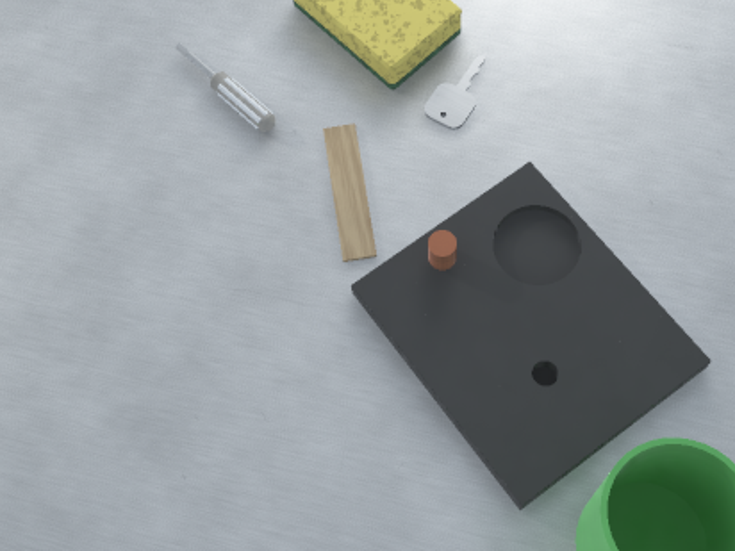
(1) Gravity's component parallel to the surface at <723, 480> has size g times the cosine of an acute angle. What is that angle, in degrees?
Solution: 0
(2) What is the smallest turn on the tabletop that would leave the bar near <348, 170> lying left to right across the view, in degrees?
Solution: 82
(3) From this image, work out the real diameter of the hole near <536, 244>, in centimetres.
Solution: 5.1
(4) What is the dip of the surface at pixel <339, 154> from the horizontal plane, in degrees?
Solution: 0
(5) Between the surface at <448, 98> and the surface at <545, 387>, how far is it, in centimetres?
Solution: 20.0
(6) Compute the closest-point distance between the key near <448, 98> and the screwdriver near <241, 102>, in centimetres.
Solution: 9.6
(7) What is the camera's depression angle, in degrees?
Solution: 68
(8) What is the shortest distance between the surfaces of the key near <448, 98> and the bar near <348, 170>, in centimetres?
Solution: 4.5
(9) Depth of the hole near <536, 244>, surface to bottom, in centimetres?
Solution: 0.7
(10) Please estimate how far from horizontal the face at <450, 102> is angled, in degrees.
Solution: 1
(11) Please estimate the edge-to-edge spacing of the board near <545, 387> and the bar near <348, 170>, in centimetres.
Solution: 1.0
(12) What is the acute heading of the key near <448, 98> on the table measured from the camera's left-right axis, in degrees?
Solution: 57
